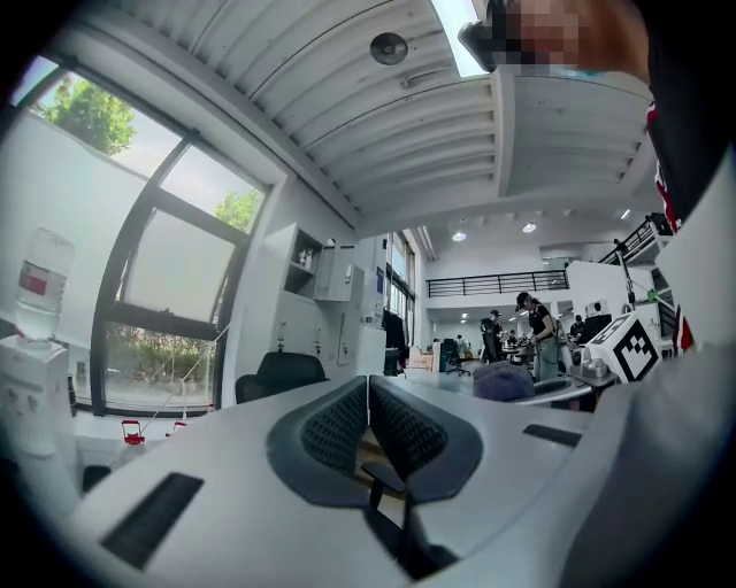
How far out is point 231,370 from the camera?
1014mm

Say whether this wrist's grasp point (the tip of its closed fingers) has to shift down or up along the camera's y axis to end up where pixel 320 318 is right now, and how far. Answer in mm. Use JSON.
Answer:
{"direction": "down", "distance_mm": 144}

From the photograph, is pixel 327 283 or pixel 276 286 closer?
pixel 276 286

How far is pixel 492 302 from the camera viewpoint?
5409mm

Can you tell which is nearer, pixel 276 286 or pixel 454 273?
pixel 276 286

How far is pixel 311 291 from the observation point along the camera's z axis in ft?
4.006

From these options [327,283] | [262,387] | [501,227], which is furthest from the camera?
[501,227]

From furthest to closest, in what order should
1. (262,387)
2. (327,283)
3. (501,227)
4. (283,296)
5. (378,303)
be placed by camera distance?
(501,227) > (378,303) > (327,283) > (283,296) > (262,387)

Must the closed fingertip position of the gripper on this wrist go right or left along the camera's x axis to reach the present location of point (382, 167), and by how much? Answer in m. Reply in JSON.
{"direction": "right", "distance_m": 0.155}

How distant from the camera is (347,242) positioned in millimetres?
2423

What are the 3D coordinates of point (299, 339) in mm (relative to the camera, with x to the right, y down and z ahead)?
(-424, 302, 1026)

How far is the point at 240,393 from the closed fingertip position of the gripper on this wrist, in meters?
0.918

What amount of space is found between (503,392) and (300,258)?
1.297 metres

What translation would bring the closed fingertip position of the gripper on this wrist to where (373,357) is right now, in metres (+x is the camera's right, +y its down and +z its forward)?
(0.050, 0.665, 1.691)

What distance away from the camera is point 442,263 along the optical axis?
6.346m

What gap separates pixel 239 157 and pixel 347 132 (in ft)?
3.473

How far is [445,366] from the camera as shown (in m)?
4.750

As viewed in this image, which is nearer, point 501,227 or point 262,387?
point 262,387

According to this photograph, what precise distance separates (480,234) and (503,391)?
23.931 ft

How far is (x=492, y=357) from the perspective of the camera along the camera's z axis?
1.791 meters

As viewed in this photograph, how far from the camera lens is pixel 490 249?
5553 millimetres

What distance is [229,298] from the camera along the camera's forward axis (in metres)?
1.226

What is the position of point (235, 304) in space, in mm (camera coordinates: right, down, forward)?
(-1077, 113, 1220)

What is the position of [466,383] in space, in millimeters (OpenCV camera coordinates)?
(2290, 2147, 3471)

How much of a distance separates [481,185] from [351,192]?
1.637 metres

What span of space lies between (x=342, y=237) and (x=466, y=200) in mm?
1645

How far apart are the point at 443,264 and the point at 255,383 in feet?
22.082
